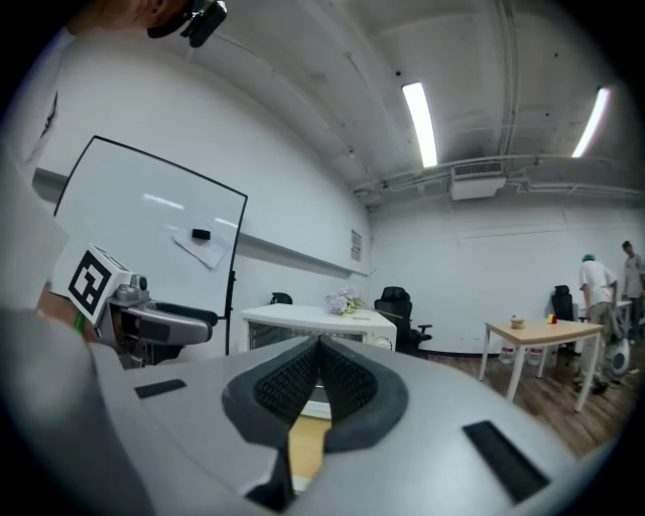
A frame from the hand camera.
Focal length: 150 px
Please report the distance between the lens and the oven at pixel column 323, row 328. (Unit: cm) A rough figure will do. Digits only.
35
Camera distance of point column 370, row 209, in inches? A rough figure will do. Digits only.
131
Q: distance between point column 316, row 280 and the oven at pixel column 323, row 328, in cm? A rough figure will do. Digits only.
168
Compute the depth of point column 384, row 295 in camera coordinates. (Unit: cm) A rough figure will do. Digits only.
191
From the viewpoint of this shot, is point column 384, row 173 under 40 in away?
No.
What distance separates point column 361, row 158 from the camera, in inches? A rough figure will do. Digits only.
88
